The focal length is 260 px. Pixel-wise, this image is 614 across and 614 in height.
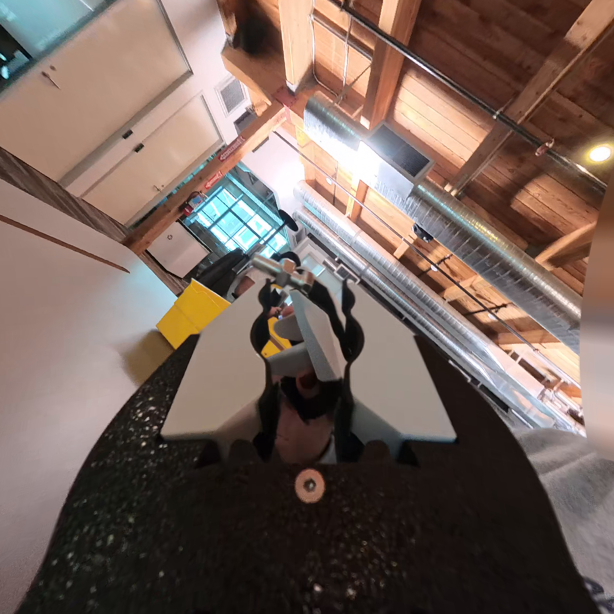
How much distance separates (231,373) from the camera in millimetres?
78

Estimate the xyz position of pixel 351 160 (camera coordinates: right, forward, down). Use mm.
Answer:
(504, 2890, -1641)

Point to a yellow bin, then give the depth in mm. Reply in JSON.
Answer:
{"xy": [189, 315], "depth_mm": 431}

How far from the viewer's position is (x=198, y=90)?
3799 mm

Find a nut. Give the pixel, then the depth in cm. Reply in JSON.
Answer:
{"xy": [288, 266], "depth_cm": 15.2}

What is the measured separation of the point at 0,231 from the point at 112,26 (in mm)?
4150

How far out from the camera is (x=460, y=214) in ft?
8.249

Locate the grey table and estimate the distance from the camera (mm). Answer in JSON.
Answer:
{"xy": [66, 365], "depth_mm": 231}

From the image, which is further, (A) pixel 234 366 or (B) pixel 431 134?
(B) pixel 431 134

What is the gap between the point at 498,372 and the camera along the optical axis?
468.6 cm

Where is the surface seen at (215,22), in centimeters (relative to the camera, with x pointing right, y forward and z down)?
(-120.0, 337.4, -372.2)

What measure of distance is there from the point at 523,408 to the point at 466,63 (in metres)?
5.219

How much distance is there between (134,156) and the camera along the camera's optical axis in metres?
3.803

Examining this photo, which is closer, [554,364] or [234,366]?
[234,366]

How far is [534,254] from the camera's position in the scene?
300.9cm

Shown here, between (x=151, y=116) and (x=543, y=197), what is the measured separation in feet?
16.031

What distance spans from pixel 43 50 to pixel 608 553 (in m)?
4.585

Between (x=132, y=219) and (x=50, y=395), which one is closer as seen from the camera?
(x=50, y=395)

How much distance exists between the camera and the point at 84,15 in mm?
2601

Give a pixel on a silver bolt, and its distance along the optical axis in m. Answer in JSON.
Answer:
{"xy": [264, 264], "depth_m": 0.148}

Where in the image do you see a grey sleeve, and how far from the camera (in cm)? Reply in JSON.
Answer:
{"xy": [564, 482], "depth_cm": 22.2}

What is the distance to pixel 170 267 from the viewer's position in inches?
165.83
